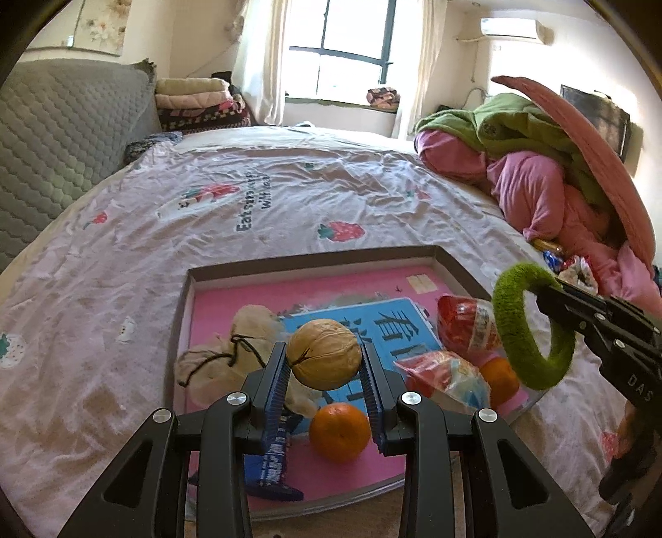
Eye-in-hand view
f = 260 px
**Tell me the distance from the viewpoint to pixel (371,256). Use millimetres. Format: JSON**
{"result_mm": 292}

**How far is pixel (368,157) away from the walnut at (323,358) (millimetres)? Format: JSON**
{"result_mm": 771}

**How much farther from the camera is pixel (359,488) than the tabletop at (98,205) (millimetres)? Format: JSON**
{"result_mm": null}

